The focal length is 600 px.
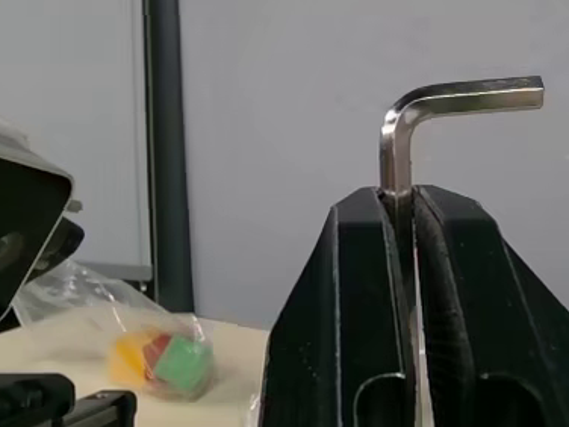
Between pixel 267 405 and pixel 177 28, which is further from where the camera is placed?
pixel 177 28

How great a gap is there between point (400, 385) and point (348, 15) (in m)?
0.829

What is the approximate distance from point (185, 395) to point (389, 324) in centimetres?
51.6

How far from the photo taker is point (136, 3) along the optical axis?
92.6cm

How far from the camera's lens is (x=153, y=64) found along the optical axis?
100.8 centimetres

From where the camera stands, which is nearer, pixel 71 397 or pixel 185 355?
pixel 71 397

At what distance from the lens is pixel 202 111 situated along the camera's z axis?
1.008m

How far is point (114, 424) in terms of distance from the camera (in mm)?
166

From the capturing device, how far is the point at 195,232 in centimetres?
106.1

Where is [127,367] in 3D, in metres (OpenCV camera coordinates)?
(-0.146, 0.144, 0.581)

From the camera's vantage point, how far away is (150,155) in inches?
40.10

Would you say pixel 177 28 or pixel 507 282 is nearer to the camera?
pixel 507 282

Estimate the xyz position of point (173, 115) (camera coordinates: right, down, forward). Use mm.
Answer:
(-184, -165, 1017)

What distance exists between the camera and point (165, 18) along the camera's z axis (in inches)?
38.83

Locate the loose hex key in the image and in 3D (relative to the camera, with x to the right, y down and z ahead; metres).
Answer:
[447, 100], at (0.026, -0.018, 0.094)

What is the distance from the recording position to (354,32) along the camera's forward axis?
2.715ft

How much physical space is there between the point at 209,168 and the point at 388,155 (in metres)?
0.933
